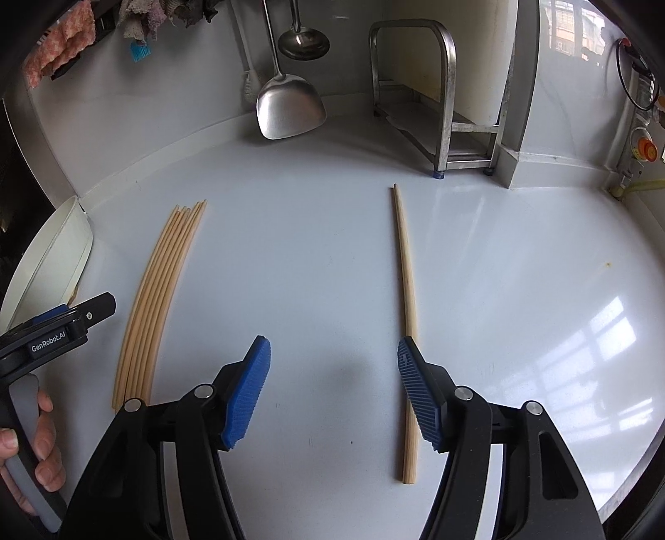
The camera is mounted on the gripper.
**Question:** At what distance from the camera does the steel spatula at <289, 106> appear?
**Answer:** About 0.283 m.

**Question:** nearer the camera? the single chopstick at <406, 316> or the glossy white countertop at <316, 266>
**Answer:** Should be the single chopstick.

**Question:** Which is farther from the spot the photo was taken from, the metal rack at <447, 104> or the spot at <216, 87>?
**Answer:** The spot at <216, 87> is the farther one.

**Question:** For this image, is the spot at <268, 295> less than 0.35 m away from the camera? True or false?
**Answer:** true

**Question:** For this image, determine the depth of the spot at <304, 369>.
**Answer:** I'd estimate 0.143 m.

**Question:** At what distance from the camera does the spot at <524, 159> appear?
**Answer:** The spot at <524, 159> sits about 0.190 m away.

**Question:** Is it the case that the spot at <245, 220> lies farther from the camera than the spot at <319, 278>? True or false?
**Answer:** true

